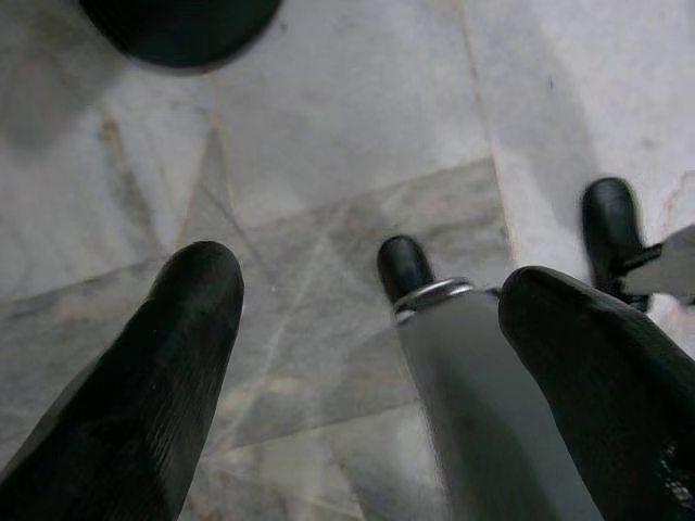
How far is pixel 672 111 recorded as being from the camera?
58.8 centimetres

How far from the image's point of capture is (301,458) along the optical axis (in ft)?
2.14

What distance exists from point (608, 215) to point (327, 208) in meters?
0.38

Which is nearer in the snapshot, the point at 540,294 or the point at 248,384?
the point at 540,294

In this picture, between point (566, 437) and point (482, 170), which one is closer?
point (566, 437)

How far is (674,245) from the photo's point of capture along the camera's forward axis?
0.44m

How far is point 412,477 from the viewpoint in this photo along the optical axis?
25.66 inches

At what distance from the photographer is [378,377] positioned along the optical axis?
636 mm

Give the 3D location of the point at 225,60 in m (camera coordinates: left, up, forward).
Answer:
(0.169, 0.271, 0.583)

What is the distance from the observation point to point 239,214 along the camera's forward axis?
612 millimetres

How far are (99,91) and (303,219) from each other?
33.3 cm

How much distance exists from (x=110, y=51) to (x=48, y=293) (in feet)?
1.16

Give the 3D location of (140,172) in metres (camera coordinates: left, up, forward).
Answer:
(0.296, 0.127, 0.612)

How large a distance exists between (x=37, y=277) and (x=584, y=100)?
0.81 meters

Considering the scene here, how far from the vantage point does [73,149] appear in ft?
2.01

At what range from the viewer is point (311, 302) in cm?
62.4

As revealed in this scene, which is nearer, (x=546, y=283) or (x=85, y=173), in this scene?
(x=546, y=283)

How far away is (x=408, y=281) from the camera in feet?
1.89

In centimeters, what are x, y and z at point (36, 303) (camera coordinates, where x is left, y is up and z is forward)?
(46.2, -6.0, 63.7)

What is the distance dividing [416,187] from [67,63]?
508mm

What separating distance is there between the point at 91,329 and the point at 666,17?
35.64 inches
